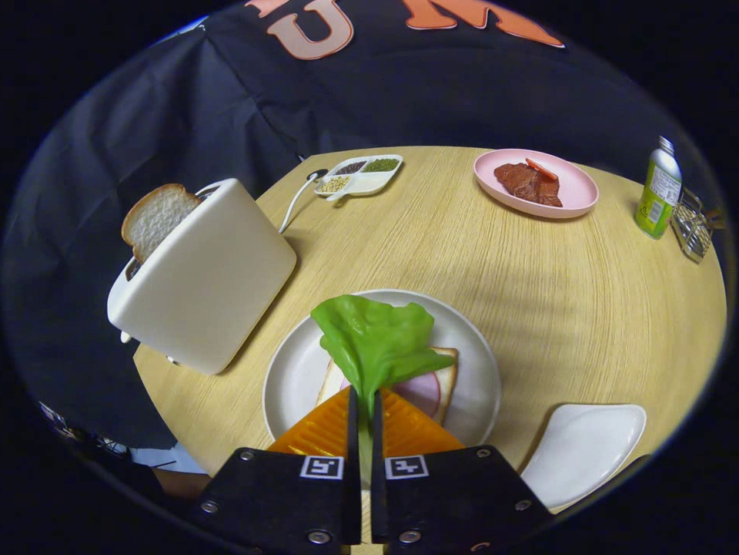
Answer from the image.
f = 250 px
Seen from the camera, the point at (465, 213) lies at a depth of 0.320 metres.
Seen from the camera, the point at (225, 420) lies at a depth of 0.214 metres.
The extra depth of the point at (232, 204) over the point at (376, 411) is 0.114 metres.
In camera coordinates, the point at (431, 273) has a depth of 0.271 metres.
